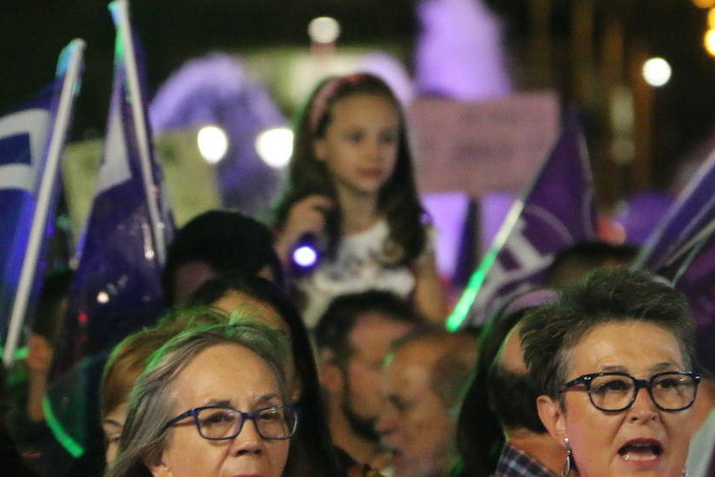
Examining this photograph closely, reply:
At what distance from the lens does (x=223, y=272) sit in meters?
11.3

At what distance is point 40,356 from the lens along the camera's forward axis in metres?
13.9

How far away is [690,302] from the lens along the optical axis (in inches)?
423

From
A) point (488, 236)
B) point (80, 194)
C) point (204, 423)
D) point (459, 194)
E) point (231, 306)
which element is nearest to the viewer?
point (204, 423)

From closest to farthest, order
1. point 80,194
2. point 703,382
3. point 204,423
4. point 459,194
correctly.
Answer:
point 204,423, point 703,382, point 80,194, point 459,194

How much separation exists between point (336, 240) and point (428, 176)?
279 inches

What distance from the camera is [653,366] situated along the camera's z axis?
742 centimetres

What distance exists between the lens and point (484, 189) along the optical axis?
22.2m

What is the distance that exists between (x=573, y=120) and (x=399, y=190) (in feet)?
10.5

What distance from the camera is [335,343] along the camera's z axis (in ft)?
43.4

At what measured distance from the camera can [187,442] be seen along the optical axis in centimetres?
740

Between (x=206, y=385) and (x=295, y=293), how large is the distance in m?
7.41

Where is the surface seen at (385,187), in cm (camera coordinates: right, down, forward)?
(11, -21, 1500)

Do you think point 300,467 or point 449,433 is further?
point 449,433

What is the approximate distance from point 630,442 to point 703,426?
15.8 feet

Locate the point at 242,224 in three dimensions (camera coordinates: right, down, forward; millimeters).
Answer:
(-360, -44, 11627)

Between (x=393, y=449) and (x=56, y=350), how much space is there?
1.17 metres

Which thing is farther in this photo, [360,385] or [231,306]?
[360,385]

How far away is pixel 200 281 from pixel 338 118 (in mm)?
3480

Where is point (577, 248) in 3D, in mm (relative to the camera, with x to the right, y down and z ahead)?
(835, 38, 14112)

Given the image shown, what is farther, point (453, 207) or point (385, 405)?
point (453, 207)

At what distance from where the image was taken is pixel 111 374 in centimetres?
895

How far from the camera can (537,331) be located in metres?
7.86
